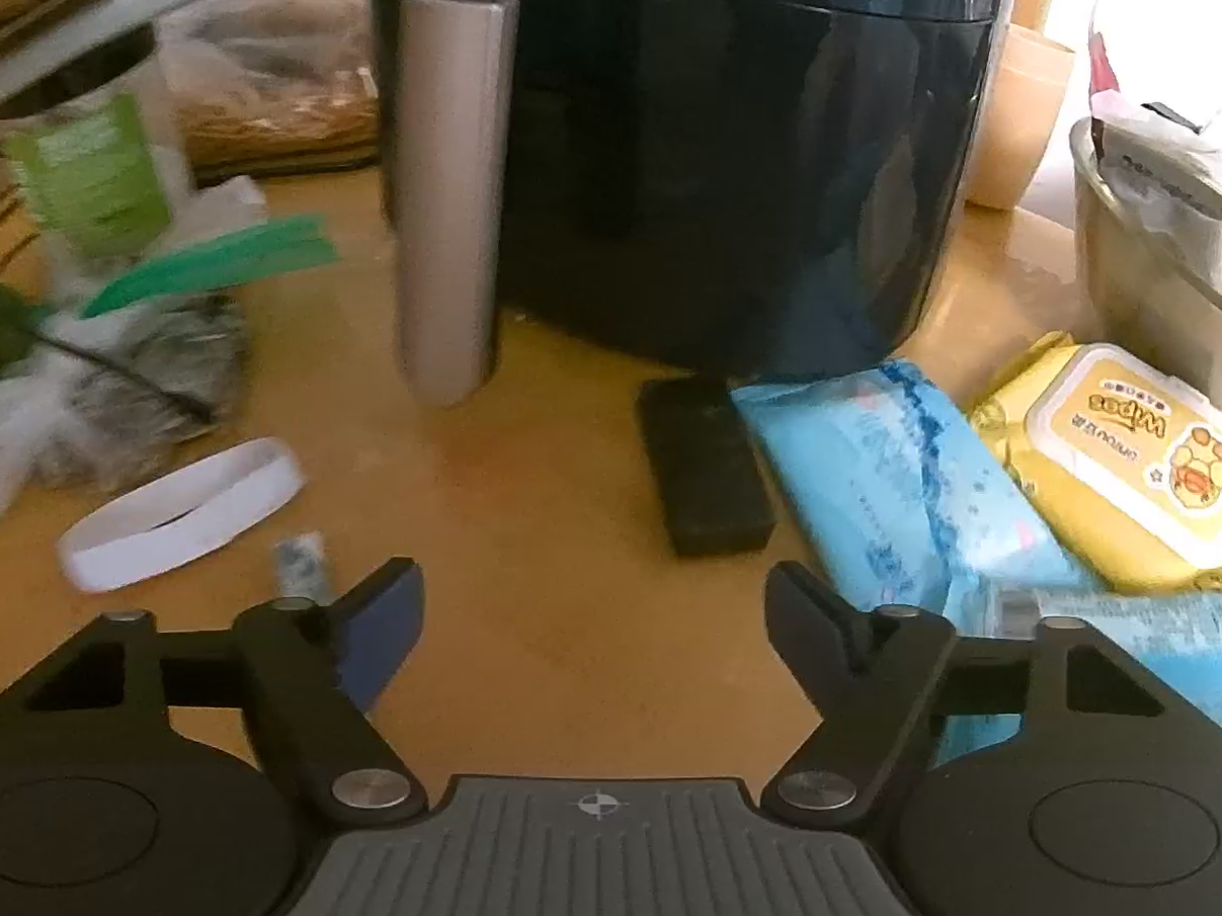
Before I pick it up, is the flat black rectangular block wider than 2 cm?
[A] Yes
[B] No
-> [A]
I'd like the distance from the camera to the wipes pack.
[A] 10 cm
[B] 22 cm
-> [B]
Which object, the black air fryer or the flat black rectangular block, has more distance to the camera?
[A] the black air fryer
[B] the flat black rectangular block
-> [B]
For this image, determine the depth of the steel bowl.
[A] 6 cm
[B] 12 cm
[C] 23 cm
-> [C]
